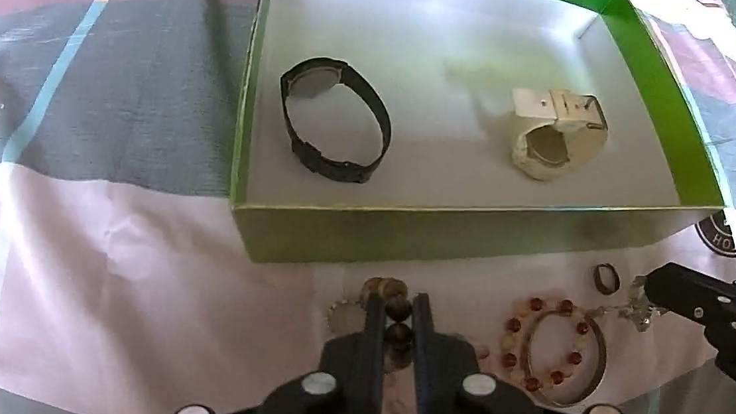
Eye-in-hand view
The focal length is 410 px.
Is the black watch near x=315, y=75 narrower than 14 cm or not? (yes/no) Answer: Yes
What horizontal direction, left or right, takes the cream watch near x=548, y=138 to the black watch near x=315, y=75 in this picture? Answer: left
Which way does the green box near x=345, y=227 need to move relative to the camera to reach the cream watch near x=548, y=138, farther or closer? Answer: farther
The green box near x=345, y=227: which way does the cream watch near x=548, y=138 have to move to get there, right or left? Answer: left
